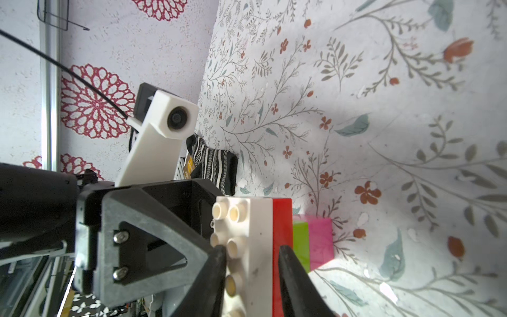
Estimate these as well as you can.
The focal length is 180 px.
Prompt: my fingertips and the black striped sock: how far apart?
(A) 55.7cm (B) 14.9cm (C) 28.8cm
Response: C

